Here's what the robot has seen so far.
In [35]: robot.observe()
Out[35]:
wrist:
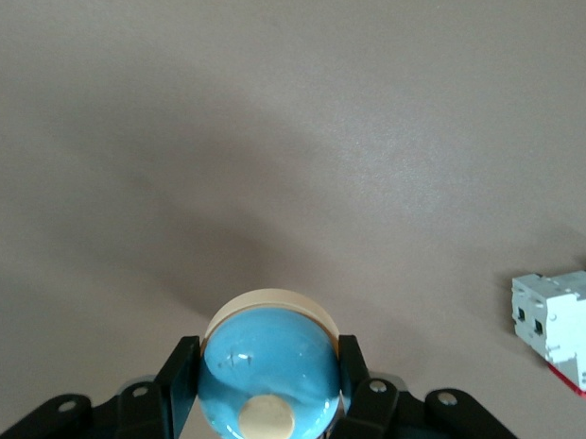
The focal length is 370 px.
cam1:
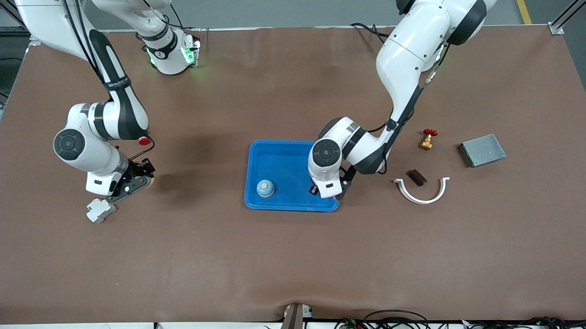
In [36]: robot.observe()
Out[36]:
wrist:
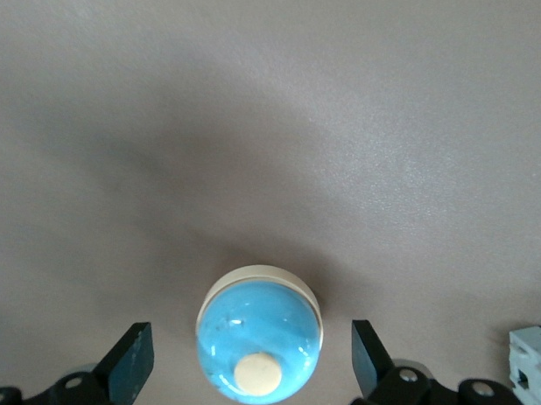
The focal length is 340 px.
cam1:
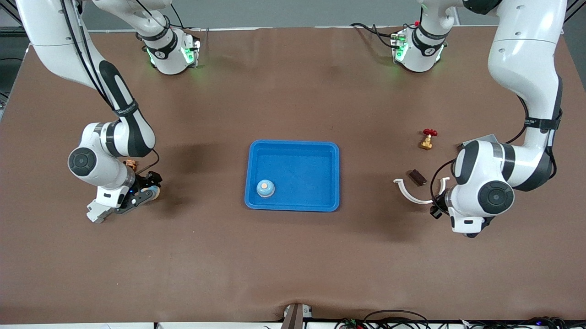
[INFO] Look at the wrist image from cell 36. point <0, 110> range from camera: 0.160 m
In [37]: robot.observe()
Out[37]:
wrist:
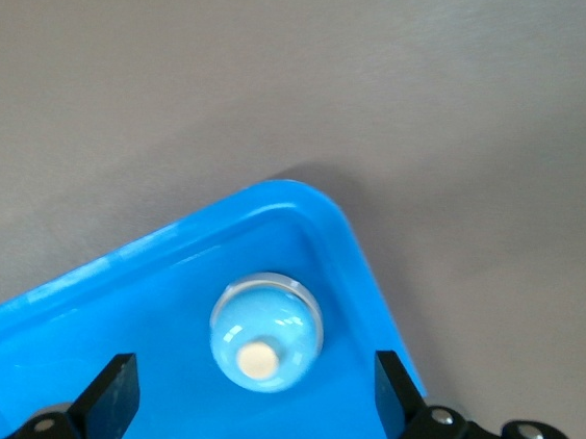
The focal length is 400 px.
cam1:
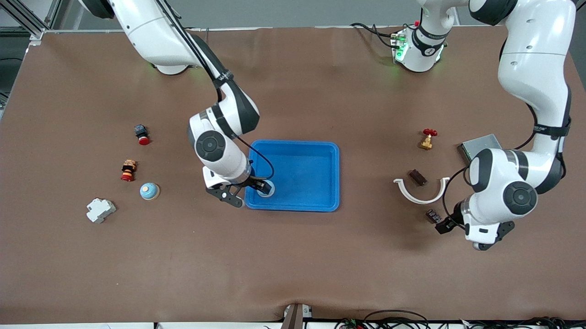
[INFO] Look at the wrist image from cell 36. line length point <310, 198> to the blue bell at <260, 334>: 0.067 m
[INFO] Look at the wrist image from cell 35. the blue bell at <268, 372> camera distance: 0.128 m
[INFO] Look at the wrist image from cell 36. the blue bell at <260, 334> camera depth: 0.141 m
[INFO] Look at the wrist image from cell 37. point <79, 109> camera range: 0.230 m
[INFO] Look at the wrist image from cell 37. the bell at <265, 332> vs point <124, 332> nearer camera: The bell at <265, 332>
